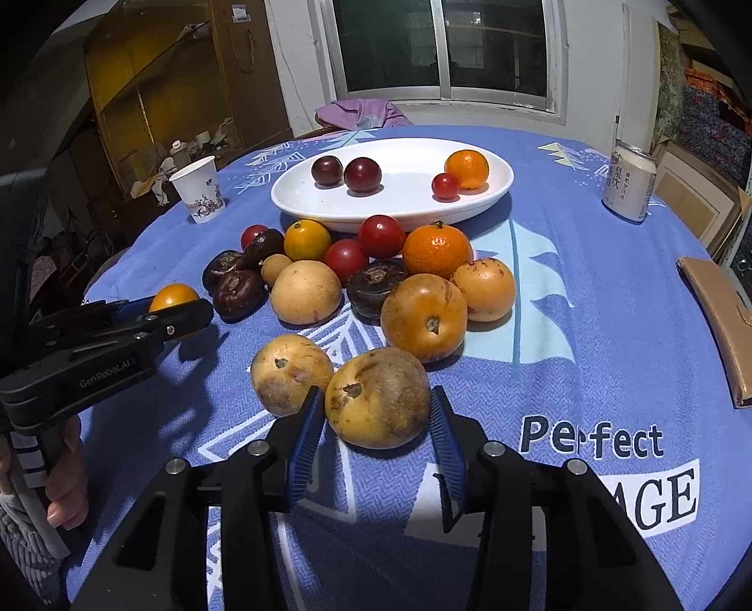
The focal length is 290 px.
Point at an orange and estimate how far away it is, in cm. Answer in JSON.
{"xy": [468, 166], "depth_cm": 24.2}
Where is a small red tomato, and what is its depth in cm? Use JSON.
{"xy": [382, 236], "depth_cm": 17.8}
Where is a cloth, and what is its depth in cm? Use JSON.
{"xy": [604, 368], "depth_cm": 12.8}
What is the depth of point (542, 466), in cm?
6.9
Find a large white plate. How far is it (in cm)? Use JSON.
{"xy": [411, 162], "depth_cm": 34.3}
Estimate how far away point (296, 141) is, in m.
0.571
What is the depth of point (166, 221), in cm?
37.5
